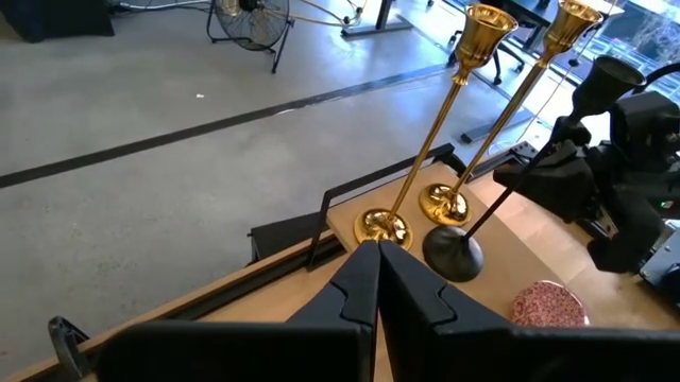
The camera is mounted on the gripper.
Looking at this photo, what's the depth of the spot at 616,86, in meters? 0.213 meters
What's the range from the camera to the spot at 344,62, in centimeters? 250.7 centimeters
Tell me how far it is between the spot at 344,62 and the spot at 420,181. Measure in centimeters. 226.7 centimeters
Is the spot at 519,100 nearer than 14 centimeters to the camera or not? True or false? false
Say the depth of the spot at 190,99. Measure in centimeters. 192.5 centimeters
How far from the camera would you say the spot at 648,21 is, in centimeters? 253.5 centimeters
